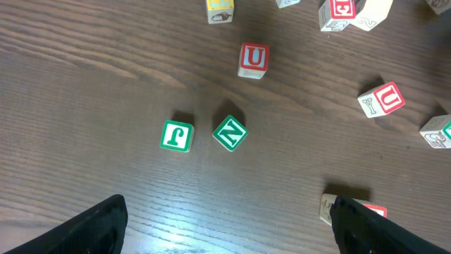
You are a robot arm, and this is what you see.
Checking: how far is the block @ column 381, row 101 from my camera right now (metres)? 0.260 m.
Would you mind estimating how wide the cube @ column 254, row 53 is (metres)? About 0.031 m across.
